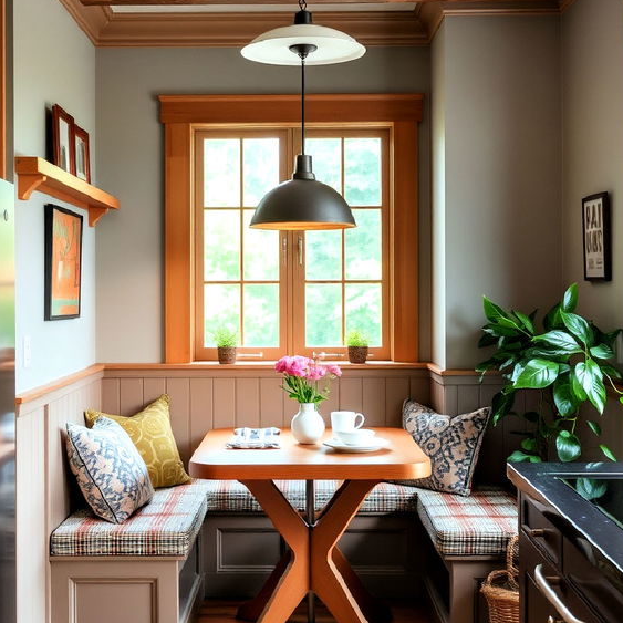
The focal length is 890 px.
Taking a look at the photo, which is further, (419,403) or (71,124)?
(419,403)

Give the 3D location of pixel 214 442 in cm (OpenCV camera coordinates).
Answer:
(-43, 57, 389)

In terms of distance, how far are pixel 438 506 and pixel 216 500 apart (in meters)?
1.04

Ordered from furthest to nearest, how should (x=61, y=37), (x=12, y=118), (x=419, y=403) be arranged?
(x=419, y=403) > (x=61, y=37) > (x=12, y=118)

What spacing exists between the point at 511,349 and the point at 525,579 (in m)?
1.78

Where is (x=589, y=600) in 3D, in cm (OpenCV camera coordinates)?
(50, 52, 159)

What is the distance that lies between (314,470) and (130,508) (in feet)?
2.74

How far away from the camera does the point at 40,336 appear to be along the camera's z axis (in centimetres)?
347

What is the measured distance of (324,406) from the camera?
4.60 meters

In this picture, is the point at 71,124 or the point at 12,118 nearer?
the point at 12,118

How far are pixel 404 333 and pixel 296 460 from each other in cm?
148

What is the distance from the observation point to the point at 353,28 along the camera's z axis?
14.9ft

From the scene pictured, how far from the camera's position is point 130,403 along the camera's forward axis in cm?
455

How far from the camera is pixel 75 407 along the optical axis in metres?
3.94

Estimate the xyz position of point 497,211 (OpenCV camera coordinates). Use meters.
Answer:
(0.87, -0.47, 4.20)

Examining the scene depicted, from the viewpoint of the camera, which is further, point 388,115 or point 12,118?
point 388,115

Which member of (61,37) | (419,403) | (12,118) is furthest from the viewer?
(419,403)

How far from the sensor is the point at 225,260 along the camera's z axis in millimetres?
4689

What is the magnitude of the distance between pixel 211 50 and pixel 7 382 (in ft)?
8.61

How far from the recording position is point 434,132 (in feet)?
14.9

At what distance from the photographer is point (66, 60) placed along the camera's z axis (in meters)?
3.92

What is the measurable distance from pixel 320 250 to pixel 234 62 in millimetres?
1064

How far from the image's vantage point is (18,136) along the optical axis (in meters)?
3.15
